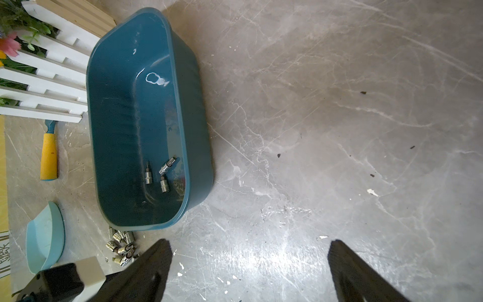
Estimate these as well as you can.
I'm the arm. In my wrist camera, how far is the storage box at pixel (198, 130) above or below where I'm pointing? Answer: 0.013 m up.
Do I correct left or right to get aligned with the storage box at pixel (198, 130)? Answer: Left.
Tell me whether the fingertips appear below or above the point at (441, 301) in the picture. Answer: Above.
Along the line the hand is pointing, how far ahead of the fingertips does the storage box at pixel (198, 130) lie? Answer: 0.141 m.
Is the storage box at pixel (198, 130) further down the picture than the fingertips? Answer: No.
